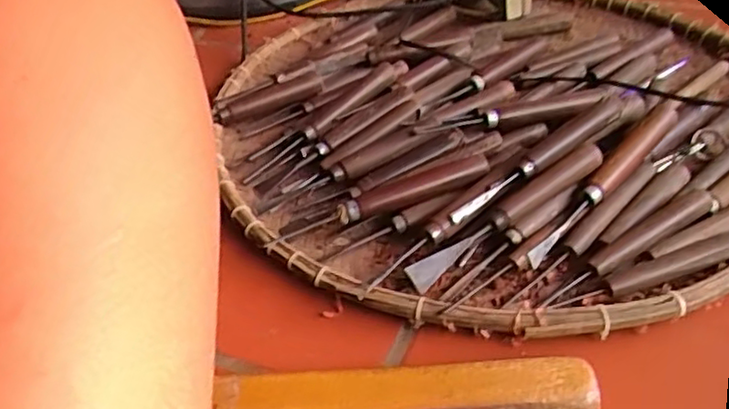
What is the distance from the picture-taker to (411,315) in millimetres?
452

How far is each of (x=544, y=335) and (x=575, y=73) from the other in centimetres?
31.9

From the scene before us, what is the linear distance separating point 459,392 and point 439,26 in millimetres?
493

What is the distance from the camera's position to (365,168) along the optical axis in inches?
22.20

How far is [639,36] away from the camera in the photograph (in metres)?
0.717

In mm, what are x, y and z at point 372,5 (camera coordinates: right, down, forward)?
(9, -236, 805)

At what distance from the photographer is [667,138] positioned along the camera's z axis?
564 millimetres

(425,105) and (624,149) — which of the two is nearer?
(624,149)

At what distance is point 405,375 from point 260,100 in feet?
1.147

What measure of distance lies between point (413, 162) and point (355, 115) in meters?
0.090

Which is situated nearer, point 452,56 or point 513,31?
point 452,56

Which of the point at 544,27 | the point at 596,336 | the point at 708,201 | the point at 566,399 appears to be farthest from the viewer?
the point at 544,27

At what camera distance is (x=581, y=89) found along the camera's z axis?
0.640 metres

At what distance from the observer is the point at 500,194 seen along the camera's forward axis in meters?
0.504

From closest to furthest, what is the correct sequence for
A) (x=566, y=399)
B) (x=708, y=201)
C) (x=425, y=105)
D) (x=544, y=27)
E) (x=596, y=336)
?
(x=566, y=399), (x=596, y=336), (x=708, y=201), (x=425, y=105), (x=544, y=27)

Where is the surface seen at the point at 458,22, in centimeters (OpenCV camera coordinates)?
(10.9, -21.2, 79.3)

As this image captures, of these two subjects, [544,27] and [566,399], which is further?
[544,27]

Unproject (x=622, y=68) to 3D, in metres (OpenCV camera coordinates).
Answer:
(0.250, -0.131, 0.658)

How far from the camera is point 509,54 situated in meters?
0.686

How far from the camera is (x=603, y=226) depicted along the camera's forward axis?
501 millimetres

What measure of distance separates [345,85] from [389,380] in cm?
35.1

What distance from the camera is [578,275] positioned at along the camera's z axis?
47.4cm

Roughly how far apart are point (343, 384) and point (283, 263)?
12.6cm
